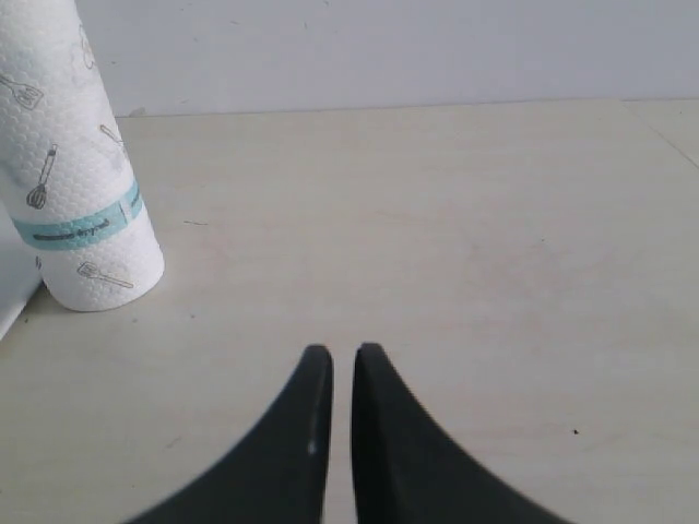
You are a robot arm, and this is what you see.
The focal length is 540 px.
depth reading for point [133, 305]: 0.387 meters
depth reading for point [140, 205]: 0.378 meters
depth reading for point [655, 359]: 0.330 meters
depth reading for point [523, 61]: 0.635 meters
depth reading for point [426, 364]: 0.333 meters
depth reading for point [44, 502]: 0.270 meters
